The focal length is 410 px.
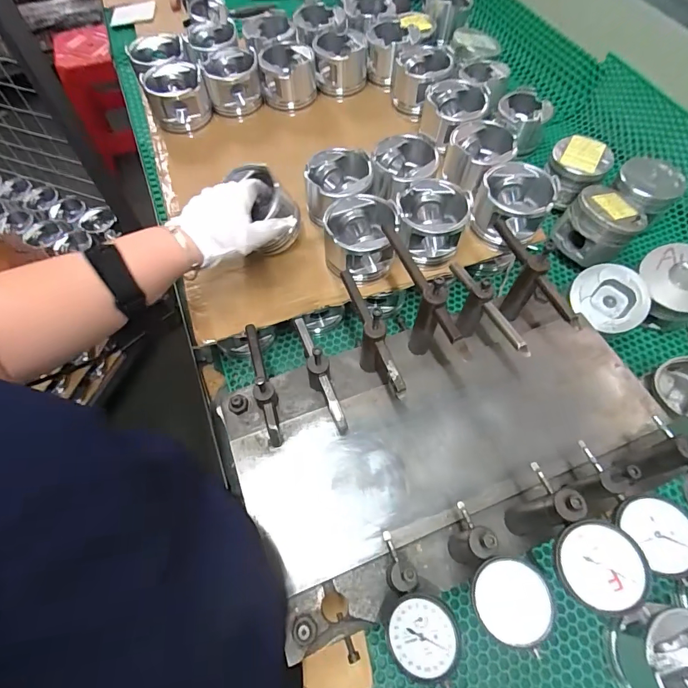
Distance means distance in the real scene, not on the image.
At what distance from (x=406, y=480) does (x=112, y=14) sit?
1.406 m

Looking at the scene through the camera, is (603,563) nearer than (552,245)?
Yes

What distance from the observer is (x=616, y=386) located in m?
0.455

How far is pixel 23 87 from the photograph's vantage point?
87.6 centimetres

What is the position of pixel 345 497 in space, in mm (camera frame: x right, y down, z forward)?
(0, 146, 398)

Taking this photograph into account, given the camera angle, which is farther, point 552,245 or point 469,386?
point 552,245

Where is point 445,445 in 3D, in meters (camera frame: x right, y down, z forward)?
(0.100, 0.101, 0.418)

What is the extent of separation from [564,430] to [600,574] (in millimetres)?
163

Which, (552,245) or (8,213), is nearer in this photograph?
(552,245)

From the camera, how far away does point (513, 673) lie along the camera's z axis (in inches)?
17.47

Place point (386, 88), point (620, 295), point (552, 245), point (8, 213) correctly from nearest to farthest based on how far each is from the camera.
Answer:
point (620, 295) < point (552, 245) < point (386, 88) < point (8, 213)

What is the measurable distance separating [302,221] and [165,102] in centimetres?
33.7

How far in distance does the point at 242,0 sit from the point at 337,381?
51.58 inches

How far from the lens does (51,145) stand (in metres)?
1.034

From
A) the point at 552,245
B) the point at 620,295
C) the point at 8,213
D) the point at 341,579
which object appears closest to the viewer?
the point at 341,579

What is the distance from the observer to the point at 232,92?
2.312 feet

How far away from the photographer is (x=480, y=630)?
0.460m

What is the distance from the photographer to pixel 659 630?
0.406 meters

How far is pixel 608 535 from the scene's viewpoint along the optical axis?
29.3 centimetres

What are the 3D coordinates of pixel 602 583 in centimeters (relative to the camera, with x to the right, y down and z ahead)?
(16.9, 15.8, 28.1)

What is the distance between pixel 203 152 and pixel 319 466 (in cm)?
60.9

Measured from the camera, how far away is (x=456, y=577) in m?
0.375

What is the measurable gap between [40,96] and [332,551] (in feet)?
3.650
